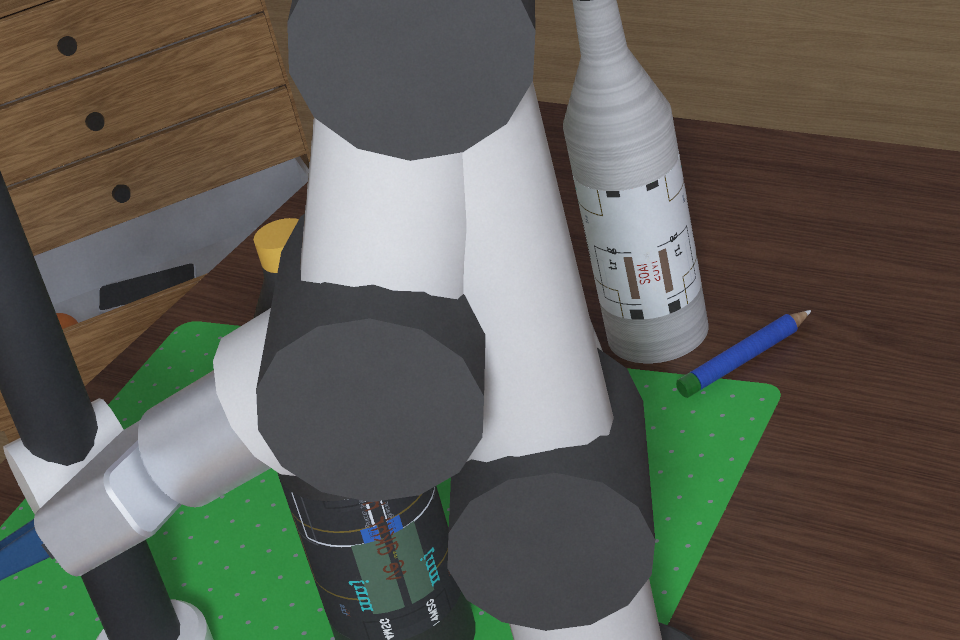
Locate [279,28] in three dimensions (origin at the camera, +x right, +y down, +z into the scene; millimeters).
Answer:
(-406, -590, 3928)

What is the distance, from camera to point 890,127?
3.138 m

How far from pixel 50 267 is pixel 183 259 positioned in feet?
0.663

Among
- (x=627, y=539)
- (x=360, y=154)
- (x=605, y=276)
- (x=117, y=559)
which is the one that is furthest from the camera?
(x=605, y=276)

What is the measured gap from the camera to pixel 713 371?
137.6 cm

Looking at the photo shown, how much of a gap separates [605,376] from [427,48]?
270mm

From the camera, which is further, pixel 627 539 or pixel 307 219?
pixel 627 539

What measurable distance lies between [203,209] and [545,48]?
0.897 meters

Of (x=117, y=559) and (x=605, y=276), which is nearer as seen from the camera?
(x=117, y=559)

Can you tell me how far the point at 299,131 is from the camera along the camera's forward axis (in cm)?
292.1

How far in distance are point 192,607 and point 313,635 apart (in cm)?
8.0

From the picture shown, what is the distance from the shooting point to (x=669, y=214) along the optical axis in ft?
4.446

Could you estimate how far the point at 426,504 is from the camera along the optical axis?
1.148 meters

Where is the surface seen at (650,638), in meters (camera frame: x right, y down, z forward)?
(0.093, 0.174, 1.059)

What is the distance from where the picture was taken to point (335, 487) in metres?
0.909

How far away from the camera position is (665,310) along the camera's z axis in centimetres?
139.3

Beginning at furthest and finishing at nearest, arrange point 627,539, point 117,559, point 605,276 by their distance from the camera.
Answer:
point 605,276
point 117,559
point 627,539

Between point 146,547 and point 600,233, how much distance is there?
392 mm

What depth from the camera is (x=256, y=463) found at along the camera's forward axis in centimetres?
95.2

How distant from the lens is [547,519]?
37.78 inches

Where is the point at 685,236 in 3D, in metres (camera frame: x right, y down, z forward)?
(0.146, -0.059, 1.377)

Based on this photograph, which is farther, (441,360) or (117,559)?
(117,559)

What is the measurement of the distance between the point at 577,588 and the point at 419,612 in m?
0.208
